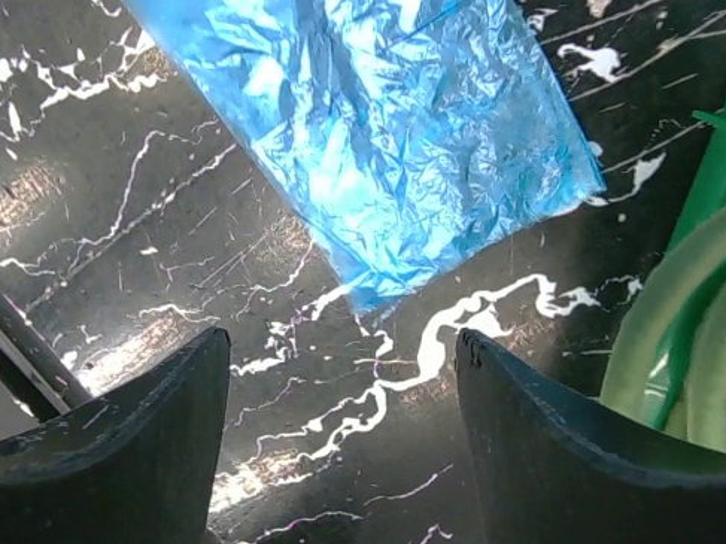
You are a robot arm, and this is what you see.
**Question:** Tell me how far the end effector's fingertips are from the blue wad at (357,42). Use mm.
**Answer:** around 122 millimeters

